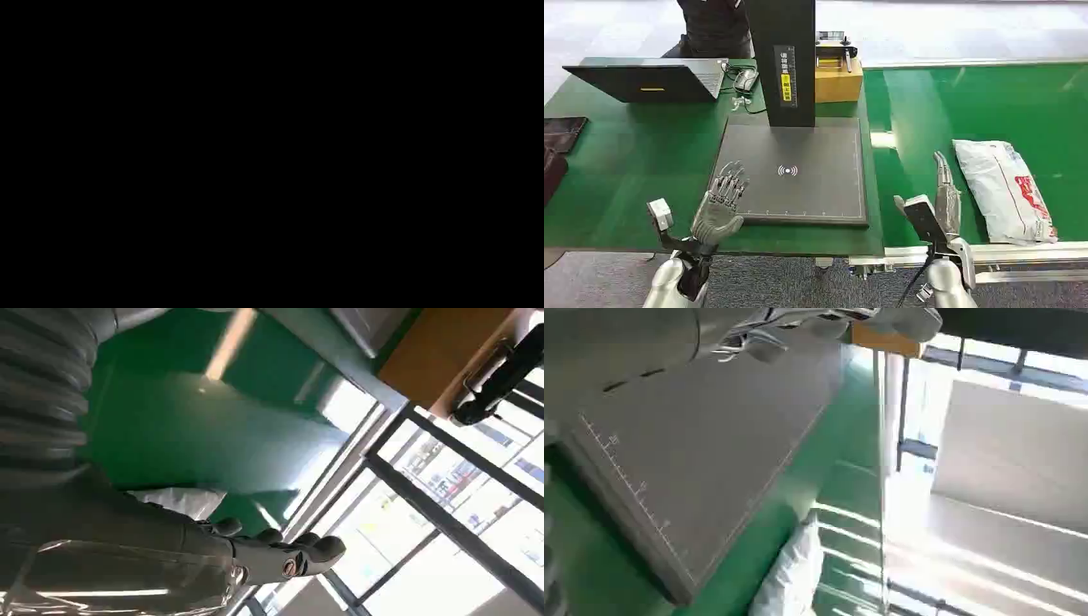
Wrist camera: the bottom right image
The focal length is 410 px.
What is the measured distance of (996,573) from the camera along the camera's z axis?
10.294 ft

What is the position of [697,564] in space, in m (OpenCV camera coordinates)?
(-0.109, 0.094, 0.390)

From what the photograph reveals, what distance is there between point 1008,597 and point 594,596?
11.148 ft

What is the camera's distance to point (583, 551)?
28.6 centimetres

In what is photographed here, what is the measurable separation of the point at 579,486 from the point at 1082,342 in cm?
41.5

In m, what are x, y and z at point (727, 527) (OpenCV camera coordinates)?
(-0.088, 0.065, 0.420)

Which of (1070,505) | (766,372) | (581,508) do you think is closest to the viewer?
(581,508)

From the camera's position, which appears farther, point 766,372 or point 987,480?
point 987,480

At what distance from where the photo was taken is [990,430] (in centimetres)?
273.3

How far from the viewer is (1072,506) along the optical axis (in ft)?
9.060

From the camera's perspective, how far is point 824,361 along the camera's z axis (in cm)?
54.3

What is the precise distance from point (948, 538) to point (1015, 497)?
612 mm

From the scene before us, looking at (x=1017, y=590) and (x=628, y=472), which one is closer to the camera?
(x=628, y=472)

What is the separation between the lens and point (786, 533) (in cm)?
62.4

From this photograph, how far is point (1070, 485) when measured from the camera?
2.664 metres

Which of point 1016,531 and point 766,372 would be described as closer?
point 766,372

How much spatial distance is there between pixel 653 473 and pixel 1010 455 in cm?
287.1

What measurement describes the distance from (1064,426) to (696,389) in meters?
2.669

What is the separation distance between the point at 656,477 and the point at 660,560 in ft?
0.246

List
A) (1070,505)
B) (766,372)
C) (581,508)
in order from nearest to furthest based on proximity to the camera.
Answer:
(581,508), (766,372), (1070,505)

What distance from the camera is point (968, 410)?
273.2 centimetres

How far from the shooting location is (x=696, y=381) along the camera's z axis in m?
0.318

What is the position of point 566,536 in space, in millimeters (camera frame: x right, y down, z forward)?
(-158, 47, 270)
